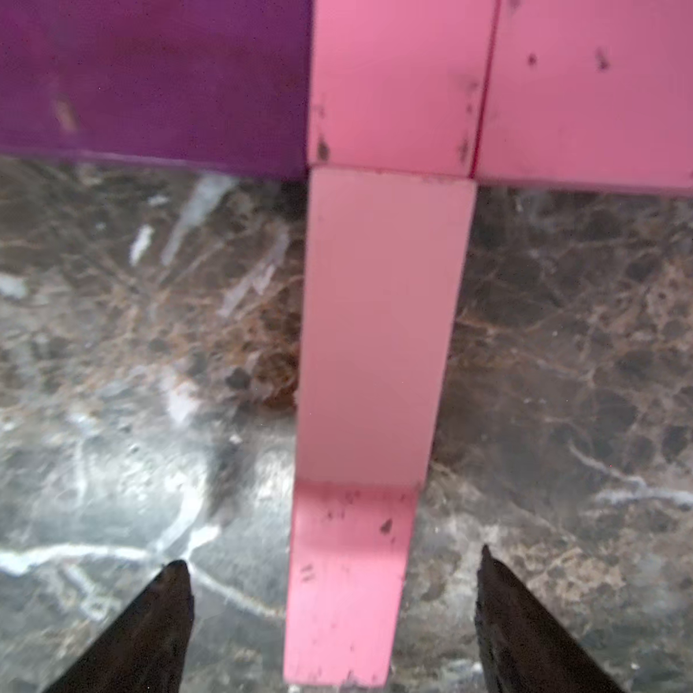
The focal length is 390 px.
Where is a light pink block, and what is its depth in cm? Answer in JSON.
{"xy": [399, 53], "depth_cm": 6.3}
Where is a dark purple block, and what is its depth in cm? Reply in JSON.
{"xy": [149, 80], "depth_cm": 6.4}
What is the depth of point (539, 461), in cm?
10.4
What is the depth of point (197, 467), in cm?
10.2
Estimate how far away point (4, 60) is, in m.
0.062
